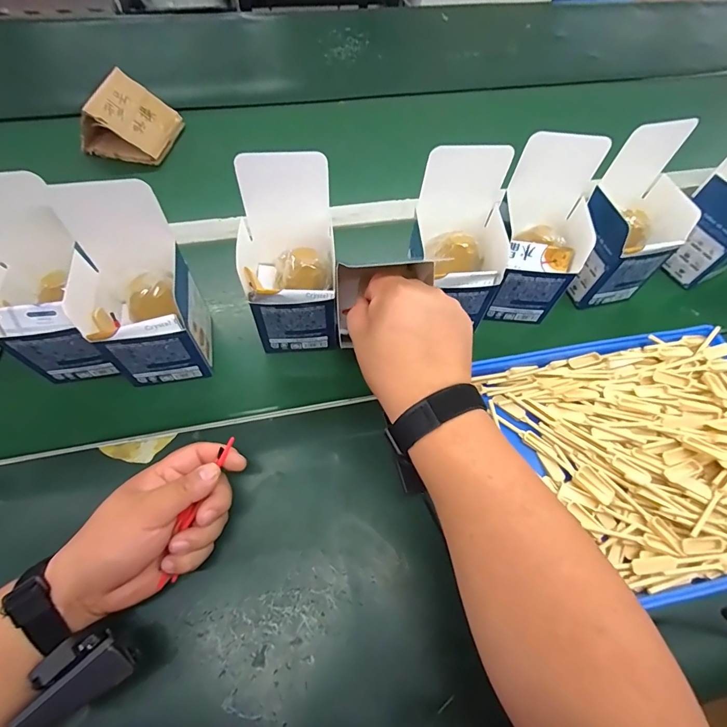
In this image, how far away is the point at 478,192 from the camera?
1.313ft

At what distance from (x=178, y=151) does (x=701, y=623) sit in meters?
0.84

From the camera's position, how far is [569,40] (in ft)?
2.71

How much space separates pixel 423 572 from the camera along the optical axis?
35.0 cm

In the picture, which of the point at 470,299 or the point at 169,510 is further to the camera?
the point at 470,299

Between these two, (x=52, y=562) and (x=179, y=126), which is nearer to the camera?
(x=52, y=562)

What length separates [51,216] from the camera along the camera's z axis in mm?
339

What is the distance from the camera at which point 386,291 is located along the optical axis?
29.5cm

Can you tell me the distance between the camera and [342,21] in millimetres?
798

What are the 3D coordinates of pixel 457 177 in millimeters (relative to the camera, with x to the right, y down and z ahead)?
(89, -177, 383)

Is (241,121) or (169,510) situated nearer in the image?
(169,510)

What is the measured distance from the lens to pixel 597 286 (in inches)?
18.77

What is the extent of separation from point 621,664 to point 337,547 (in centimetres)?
22.5

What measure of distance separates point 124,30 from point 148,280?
69.2 cm

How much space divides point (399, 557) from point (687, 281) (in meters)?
0.51

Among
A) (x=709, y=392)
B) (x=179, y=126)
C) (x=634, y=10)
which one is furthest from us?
(x=634, y=10)

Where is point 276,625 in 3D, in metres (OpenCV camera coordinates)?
(-0.072, 0.217, 0.334)

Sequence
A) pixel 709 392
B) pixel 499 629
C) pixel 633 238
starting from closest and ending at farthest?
1. pixel 499 629
2. pixel 709 392
3. pixel 633 238

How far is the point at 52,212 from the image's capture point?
33.6 centimetres

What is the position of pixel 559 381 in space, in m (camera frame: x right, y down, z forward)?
(0.205, 0.019, 0.424)

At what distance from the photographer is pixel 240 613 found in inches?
13.25

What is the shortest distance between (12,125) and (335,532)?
28.58 inches

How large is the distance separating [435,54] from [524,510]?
2.791 feet
